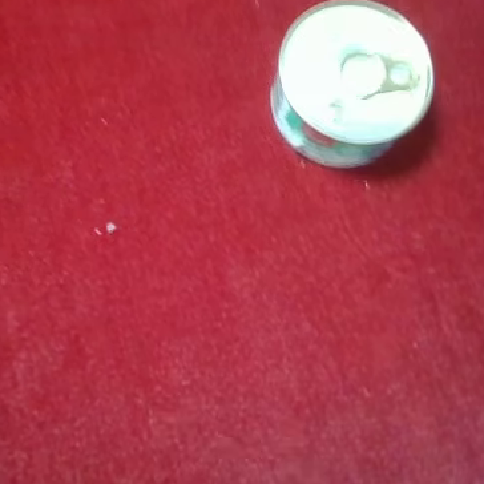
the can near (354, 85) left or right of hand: right
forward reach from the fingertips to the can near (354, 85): 0.227 m
